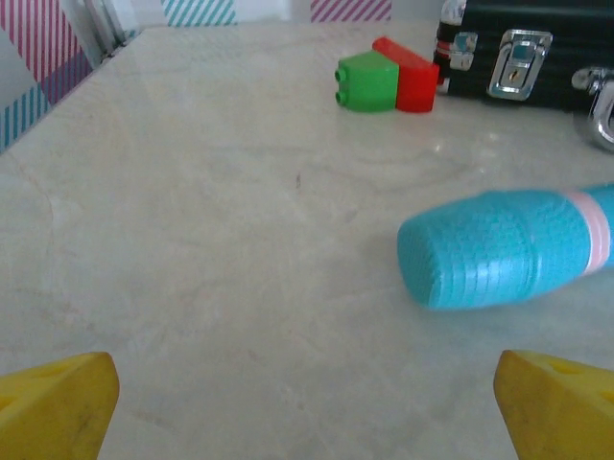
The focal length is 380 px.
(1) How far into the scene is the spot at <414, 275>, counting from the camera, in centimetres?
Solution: 14.9 centimetres.
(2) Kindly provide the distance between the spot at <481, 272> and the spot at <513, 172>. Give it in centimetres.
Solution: 11.2 centimetres.
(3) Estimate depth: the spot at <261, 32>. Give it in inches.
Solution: 15.6 inches.
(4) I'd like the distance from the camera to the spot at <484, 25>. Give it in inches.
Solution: 8.9 inches.
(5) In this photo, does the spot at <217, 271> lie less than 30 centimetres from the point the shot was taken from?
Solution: Yes.
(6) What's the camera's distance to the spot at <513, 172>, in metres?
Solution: 0.213 metres.
